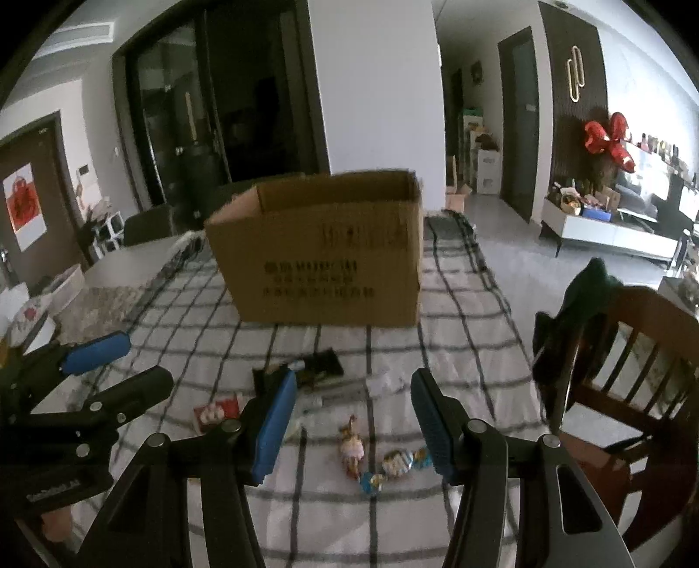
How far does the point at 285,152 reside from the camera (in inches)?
55.84

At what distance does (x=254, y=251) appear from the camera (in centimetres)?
26.8

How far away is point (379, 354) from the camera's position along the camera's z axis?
11.19 inches

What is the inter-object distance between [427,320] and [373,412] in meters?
0.14

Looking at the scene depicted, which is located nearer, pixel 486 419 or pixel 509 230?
pixel 486 419

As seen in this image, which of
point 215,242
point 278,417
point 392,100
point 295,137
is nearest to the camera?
point 278,417

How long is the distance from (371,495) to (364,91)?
1420mm

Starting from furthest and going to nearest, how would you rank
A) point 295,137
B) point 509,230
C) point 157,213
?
point 509,230 > point 295,137 > point 157,213

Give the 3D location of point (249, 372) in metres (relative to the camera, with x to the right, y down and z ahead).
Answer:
(-0.118, 0.080, 0.281)

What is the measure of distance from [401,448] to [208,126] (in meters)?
1.85

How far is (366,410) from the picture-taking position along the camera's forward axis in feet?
0.76

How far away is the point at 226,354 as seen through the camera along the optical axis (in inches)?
11.99

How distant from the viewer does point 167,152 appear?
1348mm

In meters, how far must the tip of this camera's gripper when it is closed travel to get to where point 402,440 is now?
0.12

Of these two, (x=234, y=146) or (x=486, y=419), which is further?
(x=234, y=146)

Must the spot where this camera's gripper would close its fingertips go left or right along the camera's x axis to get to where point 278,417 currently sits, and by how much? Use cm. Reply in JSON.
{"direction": "left", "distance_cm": 2.8}

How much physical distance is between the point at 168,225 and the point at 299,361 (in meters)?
0.84

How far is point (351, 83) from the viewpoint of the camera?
0.98 metres

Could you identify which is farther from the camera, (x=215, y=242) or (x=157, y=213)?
(x=157, y=213)

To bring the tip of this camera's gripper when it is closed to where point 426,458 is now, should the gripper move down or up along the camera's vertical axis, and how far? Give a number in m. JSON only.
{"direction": "down", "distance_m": 0.088}

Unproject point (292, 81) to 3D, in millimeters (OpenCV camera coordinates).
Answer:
(-339, -1219, 1103)

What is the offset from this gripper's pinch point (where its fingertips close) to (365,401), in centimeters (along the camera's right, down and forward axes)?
(1.0, 5.7, 11.2)

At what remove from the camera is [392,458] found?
0.18 meters

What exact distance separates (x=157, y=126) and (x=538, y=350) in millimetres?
2288

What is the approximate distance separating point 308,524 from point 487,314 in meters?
0.30

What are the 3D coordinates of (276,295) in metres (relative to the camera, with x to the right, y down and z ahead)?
(-0.090, -0.006, 0.305)

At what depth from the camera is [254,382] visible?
0.27m
